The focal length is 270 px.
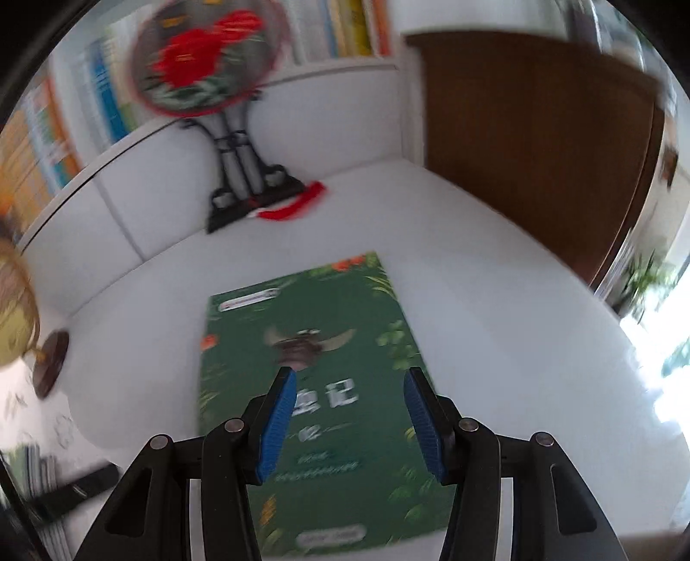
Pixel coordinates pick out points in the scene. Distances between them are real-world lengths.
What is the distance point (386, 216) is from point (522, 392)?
0.714ft

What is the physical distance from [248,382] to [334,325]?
72mm

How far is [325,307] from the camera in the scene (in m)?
0.196

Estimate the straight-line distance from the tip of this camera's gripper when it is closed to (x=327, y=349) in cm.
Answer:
4.7

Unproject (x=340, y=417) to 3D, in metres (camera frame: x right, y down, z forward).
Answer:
(-0.004, 0.065, 0.144)

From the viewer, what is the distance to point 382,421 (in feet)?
0.456

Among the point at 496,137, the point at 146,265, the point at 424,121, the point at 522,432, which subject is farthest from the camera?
the point at 424,121

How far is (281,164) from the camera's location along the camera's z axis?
33.3 cm

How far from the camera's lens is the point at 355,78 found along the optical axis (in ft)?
0.923

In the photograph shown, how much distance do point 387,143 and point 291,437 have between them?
432 millimetres

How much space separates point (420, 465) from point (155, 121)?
0.438 metres

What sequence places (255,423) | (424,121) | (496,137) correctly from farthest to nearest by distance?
1. (424,121)
2. (496,137)
3. (255,423)

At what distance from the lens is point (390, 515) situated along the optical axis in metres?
0.104

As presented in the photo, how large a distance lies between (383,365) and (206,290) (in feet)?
0.616

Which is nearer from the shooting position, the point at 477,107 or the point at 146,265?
the point at 477,107

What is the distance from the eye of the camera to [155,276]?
273 millimetres

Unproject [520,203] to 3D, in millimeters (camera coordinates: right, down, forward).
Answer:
(202, -118, 246)

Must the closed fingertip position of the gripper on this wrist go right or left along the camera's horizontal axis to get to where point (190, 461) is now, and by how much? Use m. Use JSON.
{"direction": "left", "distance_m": 0.050}

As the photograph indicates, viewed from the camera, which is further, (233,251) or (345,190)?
(345,190)

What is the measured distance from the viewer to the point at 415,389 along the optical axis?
9.6 cm

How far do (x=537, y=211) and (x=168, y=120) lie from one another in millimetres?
459

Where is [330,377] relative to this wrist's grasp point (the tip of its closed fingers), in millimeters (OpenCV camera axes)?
(-12, 9, 31)

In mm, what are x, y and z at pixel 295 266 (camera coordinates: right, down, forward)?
(-49, -36, 242)

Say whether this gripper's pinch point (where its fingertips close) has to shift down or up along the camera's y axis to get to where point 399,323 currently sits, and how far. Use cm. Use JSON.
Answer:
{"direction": "up", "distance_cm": 2.4}

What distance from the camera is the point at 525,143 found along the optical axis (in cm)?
20.0

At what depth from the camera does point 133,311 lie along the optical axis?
0.238 meters

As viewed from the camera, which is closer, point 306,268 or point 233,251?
point 306,268
